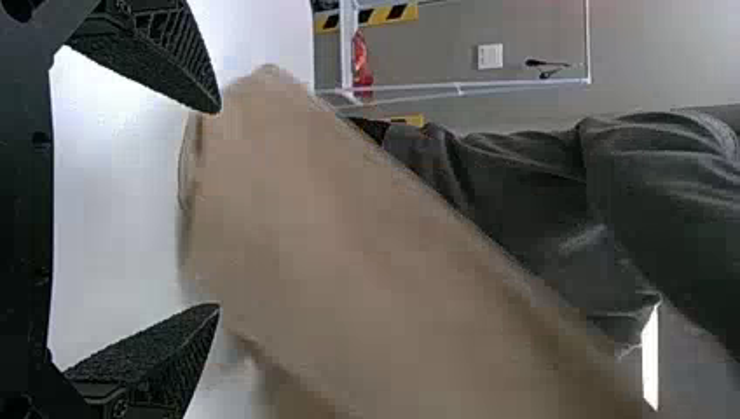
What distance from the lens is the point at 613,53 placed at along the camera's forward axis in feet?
5.904

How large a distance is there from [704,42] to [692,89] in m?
0.212

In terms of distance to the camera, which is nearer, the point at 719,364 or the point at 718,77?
the point at 718,77

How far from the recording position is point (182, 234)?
1.036 feet

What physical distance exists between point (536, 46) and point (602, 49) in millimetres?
302

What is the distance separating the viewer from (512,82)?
6.244ft

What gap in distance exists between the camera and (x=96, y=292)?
0.784 feet

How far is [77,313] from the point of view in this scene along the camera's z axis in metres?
0.227

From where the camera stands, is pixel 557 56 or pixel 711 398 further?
pixel 711 398

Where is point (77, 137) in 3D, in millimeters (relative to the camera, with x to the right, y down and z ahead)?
(-183, -44, 234)

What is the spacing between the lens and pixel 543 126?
190.7 centimetres

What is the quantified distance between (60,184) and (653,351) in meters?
3.887

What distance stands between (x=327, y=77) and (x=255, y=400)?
6.601ft

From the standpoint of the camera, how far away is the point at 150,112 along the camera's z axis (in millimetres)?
291

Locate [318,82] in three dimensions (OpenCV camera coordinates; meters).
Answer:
(-0.299, -0.725, 2.187)

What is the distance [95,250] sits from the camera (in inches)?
9.44

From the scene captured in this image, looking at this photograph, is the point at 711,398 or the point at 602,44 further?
the point at 711,398

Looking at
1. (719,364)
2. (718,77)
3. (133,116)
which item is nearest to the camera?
(133,116)

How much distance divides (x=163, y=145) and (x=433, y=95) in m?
1.860

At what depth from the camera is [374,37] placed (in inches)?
83.59

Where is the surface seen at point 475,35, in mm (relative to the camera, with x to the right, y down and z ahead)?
(554, -906, 1977)

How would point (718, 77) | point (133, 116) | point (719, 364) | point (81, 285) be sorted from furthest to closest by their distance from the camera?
point (719, 364) → point (718, 77) → point (133, 116) → point (81, 285)

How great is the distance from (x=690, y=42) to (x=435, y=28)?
117.7cm
